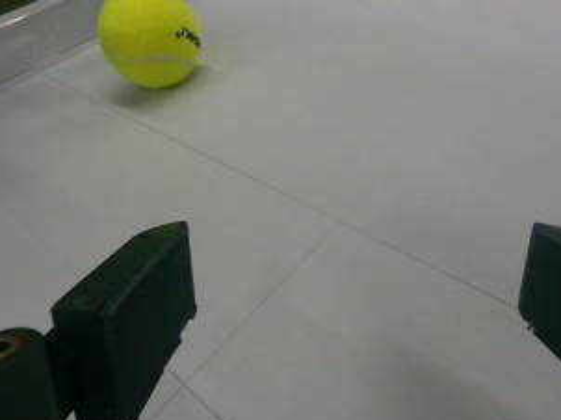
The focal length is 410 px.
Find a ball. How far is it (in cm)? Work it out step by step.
Location: (149, 39)
Edge pixels: (101, 44), (199, 44)
Span in pixels = 199 - 101 = 98 px
Actual span ~ 6.3 cm
Depth = focal length * actual span / span in pixels = 410 * 6.3 / 98 = 26.4 cm
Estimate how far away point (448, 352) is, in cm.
14.1
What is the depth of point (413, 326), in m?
0.15
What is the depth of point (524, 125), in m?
0.22
